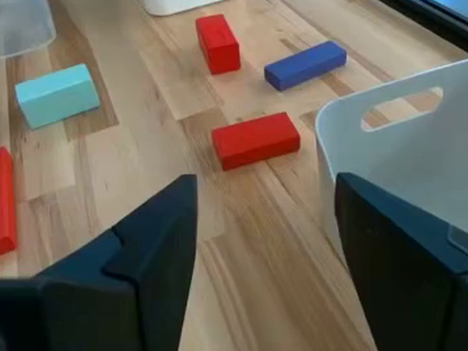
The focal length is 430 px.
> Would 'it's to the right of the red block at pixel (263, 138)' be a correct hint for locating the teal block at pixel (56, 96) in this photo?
no
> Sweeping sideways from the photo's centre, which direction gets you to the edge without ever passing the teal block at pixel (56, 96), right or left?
right
